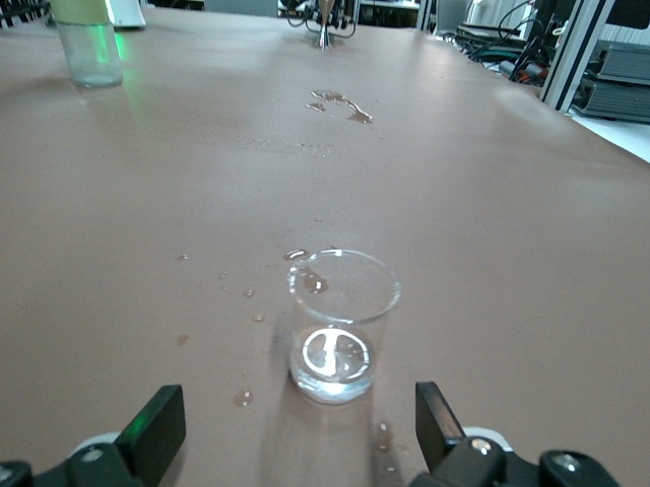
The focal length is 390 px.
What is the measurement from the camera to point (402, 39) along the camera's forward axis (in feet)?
4.583

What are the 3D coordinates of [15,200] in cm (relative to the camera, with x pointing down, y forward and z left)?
(-3.7, 32.3, 25.9)

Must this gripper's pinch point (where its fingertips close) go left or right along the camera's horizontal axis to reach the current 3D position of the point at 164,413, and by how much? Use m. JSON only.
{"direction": "left", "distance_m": 0.044}

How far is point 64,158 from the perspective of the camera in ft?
1.289

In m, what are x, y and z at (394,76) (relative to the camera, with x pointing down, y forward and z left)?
(-0.366, 0.850, -0.147)

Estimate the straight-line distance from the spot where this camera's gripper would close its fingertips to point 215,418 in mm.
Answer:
53

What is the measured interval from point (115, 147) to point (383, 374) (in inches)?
14.93

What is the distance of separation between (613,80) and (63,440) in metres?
0.935

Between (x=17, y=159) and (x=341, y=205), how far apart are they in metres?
0.321

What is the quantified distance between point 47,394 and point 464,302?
0.245m

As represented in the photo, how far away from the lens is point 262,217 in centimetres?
33.4

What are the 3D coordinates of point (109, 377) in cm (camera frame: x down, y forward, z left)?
(6.8, 19.9, 11.1)

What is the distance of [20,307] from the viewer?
9.08 inches

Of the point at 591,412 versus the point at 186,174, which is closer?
the point at 591,412

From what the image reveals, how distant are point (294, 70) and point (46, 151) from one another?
53.6 cm

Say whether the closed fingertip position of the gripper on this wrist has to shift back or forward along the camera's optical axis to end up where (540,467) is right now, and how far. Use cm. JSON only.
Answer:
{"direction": "back", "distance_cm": 6.5}

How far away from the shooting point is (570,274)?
0.304 metres

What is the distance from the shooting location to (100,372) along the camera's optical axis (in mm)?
200

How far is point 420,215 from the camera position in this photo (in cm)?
36.0

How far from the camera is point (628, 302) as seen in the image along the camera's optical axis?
11.12 inches

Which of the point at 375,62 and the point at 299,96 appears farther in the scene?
the point at 375,62

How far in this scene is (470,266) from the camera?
0.302 m

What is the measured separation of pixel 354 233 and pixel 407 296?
7.9 centimetres

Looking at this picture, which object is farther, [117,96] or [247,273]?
[117,96]

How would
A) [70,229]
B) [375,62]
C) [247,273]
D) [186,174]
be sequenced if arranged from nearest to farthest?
1. [247,273]
2. [70,229]
3. [186,174]
4. [375,62]

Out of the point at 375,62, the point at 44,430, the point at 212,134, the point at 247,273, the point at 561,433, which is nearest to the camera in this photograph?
the point at 44,430

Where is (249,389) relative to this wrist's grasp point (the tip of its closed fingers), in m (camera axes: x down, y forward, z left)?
(0.014, 0.037, 0.029)
